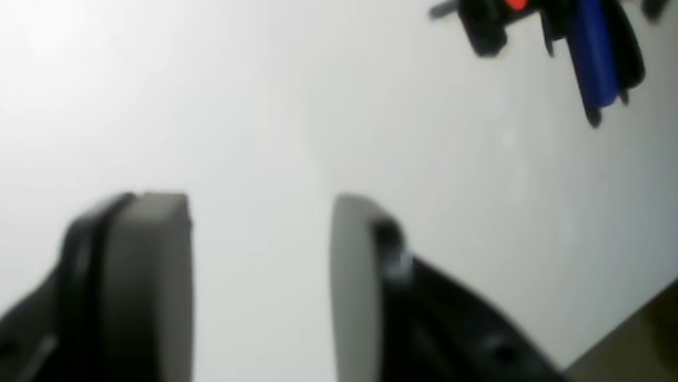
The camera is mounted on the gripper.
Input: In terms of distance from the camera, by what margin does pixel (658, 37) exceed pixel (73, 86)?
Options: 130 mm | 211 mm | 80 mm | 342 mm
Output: 342 mm
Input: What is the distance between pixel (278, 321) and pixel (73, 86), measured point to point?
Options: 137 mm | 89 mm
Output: 137 mm
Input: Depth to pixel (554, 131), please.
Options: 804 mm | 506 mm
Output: 506 mm
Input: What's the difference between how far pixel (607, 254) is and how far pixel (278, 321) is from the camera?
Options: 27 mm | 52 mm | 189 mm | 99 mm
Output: 189 mm
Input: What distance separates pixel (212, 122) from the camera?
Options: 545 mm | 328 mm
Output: 328 mm
